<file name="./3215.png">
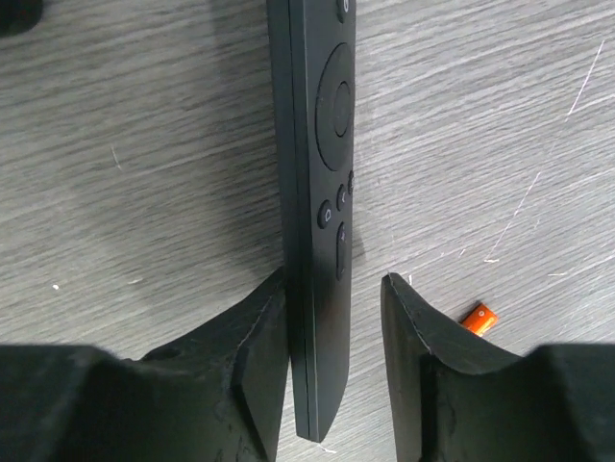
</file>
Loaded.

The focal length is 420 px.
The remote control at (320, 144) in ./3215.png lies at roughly 4.2 inches from the camera.
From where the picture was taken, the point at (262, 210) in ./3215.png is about 5.5 inches away.
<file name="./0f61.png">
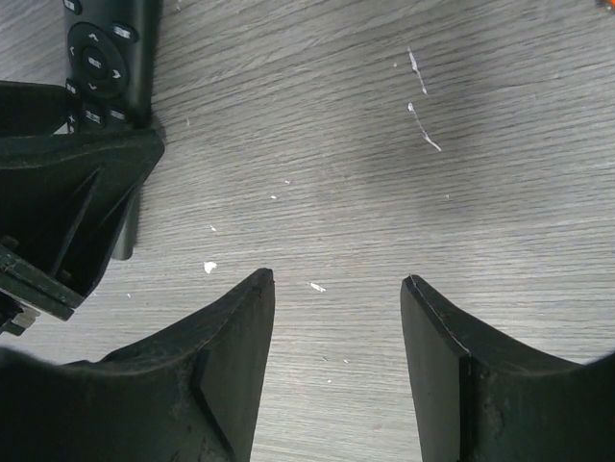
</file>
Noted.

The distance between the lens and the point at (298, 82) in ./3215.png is 3.8 inches.
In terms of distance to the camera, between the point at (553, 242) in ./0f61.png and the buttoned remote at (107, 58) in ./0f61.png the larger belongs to the buttoned remote at (107, 58) in ./0f61.png.
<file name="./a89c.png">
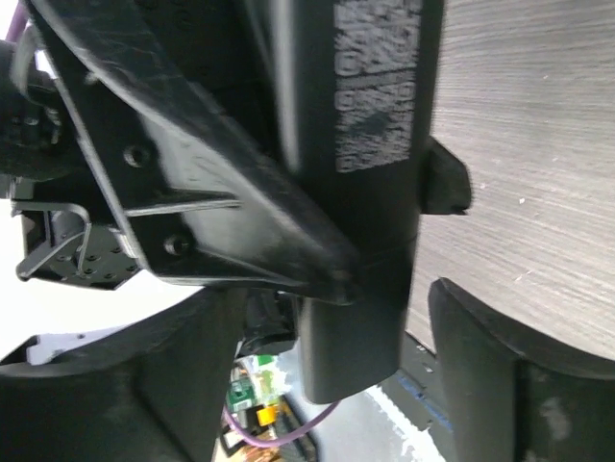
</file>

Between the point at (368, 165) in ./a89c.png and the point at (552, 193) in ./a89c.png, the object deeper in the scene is the point at (552, 193) in ./a89c.png.
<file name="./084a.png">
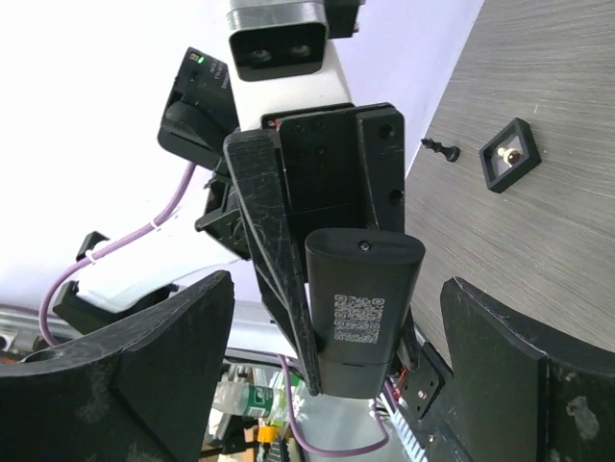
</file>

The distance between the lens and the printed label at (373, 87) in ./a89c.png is 3.5 inches.
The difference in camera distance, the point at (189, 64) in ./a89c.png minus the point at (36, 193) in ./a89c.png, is -3.8 inches.
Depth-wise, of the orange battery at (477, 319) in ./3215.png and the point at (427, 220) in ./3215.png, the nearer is the point at (427, 220) in ./3215.png.
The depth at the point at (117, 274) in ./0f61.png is 11.0 inches.
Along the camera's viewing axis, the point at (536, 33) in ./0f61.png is 4.8 inches out.
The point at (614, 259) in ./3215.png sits 8.1 inches from the camera.
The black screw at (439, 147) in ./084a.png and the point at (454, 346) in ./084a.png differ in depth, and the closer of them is the point at (454, 346) in ./084a.png.
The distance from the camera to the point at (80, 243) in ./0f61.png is 6.9 inches.
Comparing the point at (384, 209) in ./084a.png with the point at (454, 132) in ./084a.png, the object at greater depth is the point at (454, 132) in ./084a.png.
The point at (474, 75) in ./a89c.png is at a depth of 11.2 inches.
